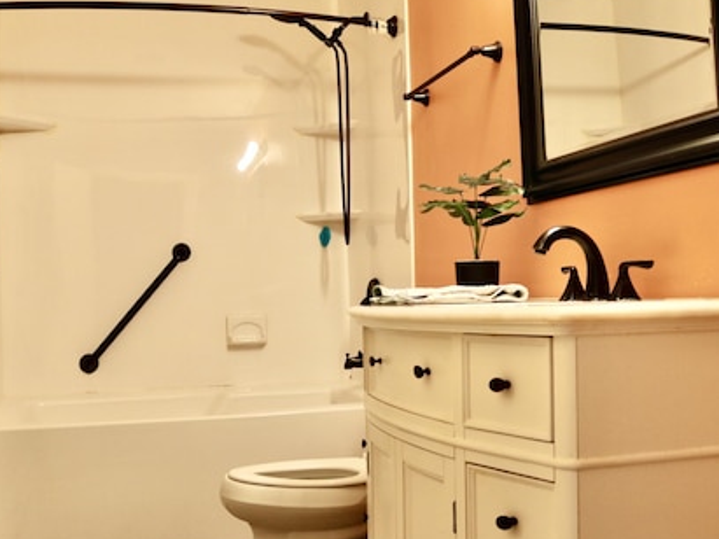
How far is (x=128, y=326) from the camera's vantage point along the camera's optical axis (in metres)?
3.91

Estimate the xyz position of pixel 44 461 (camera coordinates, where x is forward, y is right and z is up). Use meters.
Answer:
(3.12, -1.02, -0.62)

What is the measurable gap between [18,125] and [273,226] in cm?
109

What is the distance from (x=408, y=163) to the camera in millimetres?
3247

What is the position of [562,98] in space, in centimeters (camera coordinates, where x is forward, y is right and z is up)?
(217, 47, 40)

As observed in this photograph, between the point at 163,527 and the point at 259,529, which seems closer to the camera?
the point at 259,529

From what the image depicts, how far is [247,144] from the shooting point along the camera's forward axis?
408cm

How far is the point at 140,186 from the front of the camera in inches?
157

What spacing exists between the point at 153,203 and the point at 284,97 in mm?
731

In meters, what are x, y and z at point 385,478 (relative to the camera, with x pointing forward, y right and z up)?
(1.88, 0.05, -0.42)

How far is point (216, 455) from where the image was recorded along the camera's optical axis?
3280 millimetres

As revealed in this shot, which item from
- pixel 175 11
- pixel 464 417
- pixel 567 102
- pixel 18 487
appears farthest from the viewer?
pixel 175 11

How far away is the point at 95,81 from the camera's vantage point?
3.96 m

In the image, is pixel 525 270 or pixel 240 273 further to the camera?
pixel 240 273

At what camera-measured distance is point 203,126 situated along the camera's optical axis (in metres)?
4.04

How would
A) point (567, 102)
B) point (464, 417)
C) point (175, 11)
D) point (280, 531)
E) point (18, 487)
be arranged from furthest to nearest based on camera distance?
1. point (175, 11)
2. point (18, 487)
3. point (280, 531)
4. point (567, 102)
5. point (464, 417)

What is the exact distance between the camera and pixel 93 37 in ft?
13.0

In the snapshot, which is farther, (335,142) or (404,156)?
(335,142)

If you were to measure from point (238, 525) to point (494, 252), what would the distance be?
1.38 meters

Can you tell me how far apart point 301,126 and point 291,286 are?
687mm

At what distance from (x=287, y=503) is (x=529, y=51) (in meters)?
1.31

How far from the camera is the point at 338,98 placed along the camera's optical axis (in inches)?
157

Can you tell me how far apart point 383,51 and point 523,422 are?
7.76 feet
